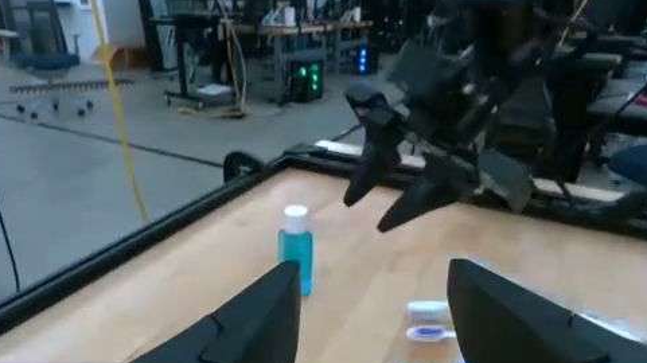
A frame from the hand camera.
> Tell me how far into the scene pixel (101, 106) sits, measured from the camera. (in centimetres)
Depth: 480.4 centimetres.
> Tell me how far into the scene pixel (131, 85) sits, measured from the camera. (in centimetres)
Depth: 578.5 centimetres.
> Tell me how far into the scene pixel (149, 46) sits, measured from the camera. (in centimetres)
Depth: 594.5 centimetres.
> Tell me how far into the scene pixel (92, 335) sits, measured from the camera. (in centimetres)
Depth: 37.3 centimetres.
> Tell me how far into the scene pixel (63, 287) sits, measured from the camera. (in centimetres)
Depth: 41.9 centimetres.
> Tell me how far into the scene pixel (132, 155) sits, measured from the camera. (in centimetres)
Depth: 343.2 centimetres.
